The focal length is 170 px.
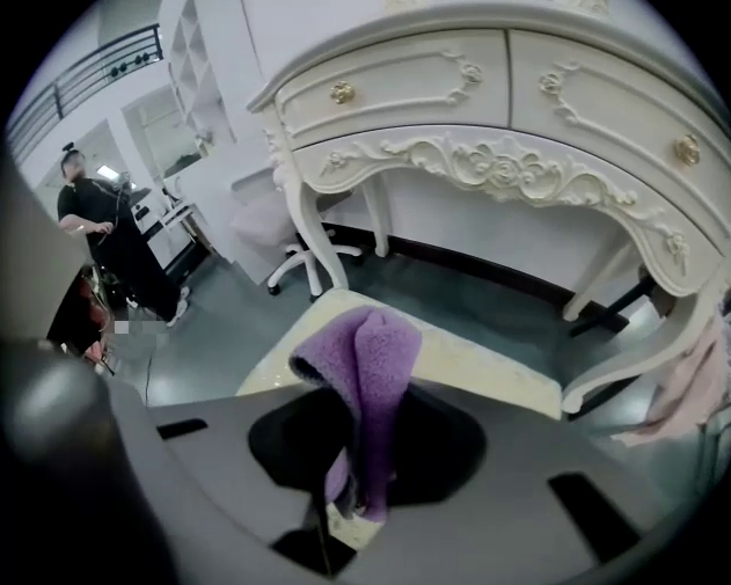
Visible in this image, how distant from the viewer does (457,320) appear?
2.086 feet

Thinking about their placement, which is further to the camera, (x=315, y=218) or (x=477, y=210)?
(x=477, y=210)

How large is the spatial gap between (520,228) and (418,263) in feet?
1.59

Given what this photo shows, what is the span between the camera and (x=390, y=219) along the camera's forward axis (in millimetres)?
800

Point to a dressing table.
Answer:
(482, 103)

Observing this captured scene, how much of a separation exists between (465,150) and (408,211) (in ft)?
1.95

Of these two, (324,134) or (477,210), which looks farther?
(477,210)

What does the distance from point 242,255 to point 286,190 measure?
2.169 feet

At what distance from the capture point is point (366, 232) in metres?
0.95

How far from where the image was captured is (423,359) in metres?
0.17

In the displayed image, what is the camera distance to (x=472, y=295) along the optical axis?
0.68 meters

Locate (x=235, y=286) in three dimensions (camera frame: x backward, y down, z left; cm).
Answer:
(-107.6, -3.8, 91.6)

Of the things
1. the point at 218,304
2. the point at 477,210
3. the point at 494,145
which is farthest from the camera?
the point at 218,304

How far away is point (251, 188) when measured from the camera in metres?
0.74

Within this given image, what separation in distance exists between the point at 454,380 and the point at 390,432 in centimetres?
9.4

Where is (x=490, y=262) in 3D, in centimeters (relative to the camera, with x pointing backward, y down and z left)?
(-64.1, -12.8, -53.3)

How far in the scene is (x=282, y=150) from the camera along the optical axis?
307 millimetres

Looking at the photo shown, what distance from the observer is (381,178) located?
653 millimetres
